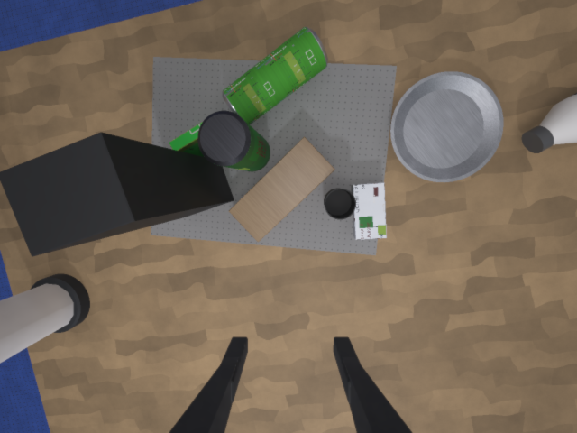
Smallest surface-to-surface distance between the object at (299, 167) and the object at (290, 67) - 2.2 in
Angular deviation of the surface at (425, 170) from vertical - 61°
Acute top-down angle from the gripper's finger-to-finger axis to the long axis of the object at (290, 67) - 34°
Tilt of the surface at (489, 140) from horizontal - 31°
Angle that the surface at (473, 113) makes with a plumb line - 90°
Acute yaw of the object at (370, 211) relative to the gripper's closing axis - 86°
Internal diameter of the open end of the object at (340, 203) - 1.4 in
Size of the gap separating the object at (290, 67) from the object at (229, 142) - 0.2 in
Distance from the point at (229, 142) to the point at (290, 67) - 5.5 in
